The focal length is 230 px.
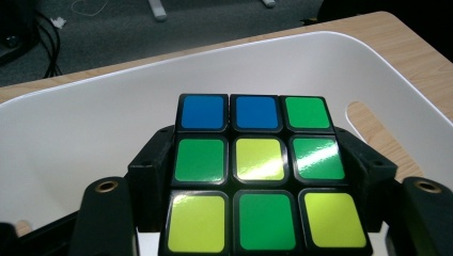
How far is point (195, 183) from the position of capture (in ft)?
0.249

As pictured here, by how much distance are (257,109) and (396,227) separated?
58 millimetres

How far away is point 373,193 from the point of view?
0.069 meters

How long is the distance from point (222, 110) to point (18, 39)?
1.495 m

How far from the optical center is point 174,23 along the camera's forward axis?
53.68 inches

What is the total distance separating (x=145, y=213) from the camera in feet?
0.234

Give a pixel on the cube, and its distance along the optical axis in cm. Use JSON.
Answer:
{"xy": [259, 171], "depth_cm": 7.8}

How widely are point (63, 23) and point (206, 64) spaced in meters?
1.487

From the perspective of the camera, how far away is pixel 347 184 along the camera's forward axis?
2.96 inches

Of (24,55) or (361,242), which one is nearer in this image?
(361,242)

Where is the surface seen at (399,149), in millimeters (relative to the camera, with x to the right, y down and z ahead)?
(237, 30, 313)

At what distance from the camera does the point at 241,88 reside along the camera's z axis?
0.634 feet

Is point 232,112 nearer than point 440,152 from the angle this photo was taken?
Yes

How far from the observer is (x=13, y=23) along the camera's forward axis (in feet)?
3.421

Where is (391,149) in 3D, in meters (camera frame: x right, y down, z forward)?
(0.225, 0.030, 0.311)

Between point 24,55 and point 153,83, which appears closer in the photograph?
point 153,83

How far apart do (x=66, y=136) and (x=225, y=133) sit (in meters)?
0.119

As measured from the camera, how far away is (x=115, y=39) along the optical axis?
124.2 centimetres
